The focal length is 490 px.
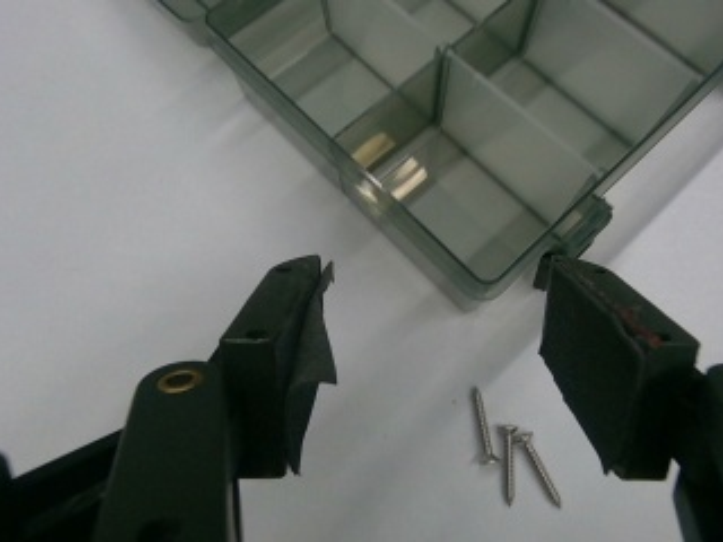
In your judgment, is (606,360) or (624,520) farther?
(624,520)

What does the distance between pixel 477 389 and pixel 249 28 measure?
0.158 metres

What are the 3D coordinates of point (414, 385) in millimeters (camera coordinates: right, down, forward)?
(18, 38, 162)

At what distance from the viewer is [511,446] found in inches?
6.02

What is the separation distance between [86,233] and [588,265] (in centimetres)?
17.4

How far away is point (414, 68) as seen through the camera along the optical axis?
0.175 meters

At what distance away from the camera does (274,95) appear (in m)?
0.156

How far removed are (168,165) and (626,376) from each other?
17.7 centimetres

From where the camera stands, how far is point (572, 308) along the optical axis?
0.089 m

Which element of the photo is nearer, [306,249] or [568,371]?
[568,371]

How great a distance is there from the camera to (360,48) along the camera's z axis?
19.8cm

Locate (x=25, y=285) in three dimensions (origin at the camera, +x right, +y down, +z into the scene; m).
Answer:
(-0.120, 0.005, 0.181)

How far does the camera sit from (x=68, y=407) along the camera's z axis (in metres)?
0.166

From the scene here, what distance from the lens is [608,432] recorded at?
0.254ft

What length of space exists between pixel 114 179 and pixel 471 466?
0.167m

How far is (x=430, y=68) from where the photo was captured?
15.5 cm

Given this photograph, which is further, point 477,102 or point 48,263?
point 48,263

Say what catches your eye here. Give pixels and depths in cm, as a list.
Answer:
- screws (509, 450): 15.2 cm
